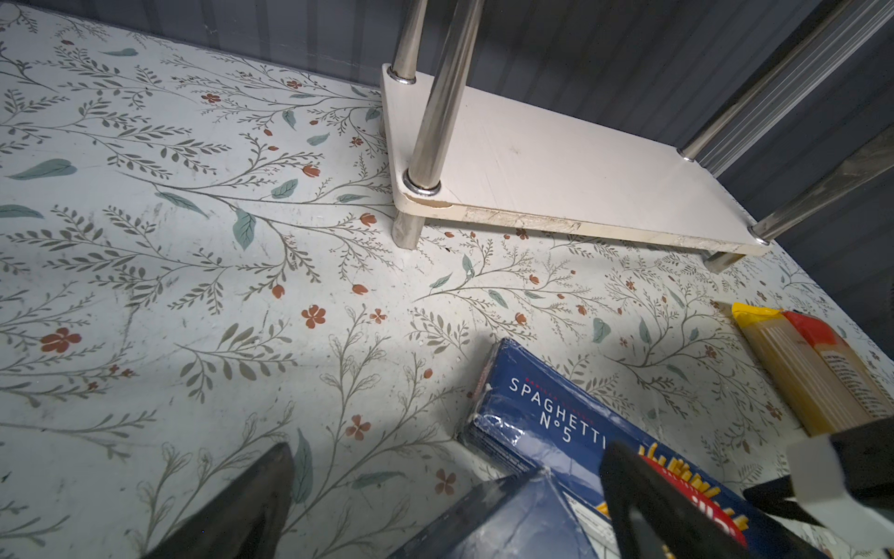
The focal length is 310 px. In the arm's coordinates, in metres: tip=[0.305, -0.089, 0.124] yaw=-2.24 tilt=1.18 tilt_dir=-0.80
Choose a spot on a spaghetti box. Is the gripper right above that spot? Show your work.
Spaghetti box: at (535, 424)
Spot straight below the gripper: (386, 506)
Error right in the picture ≈ 0.081 m
Error up in the picture ≈ 0.038 m
Picture right, in the arm's axes = (cos(yaw), sin(yaw)) = (cos(-2.24), sin(-2.24)) = (-0.620, -0.784)
Picture up, in the arm's axes = (-sin(yaw), cos(yaw)) = (0.784, -0.620)
Move = error right · picture right + error up · picture up = 0.081 · (-0.620, -0.784) + 0.038 · (0.784, -0.620) = (-0.020, -0.087) m
Goal = tip + move = (0.305, -0.089) + (-0.020, -0.087) = (0.285, -0.176) m
Distance to move = √((-0.020)² + (-0.087)²) = 0.089 m
Lined up (within 0.02 m)? 0.089 ≥ 0.02, so no
